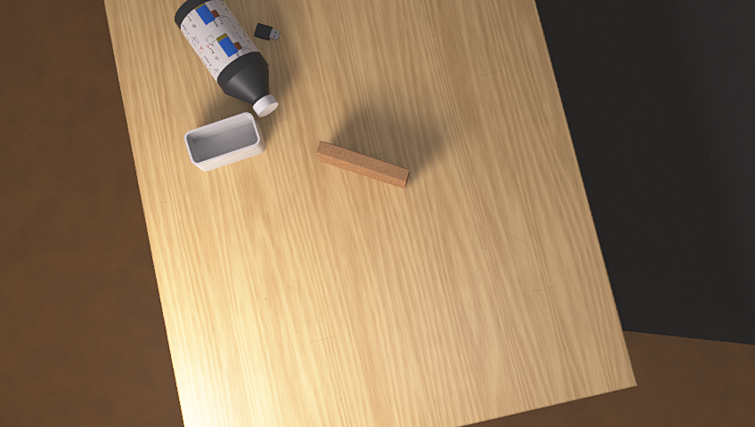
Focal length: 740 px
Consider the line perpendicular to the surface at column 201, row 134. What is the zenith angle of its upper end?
89°
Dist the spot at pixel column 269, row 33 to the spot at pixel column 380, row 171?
25 cm
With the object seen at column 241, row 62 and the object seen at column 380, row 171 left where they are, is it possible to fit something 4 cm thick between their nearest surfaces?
yes
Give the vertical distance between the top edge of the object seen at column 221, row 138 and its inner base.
4 cm
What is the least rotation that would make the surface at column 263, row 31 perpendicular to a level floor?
89°
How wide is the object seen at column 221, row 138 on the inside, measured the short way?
4 cm
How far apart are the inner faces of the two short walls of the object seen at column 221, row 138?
9 cm
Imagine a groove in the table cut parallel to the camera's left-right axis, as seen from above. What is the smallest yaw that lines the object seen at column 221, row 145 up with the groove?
19°
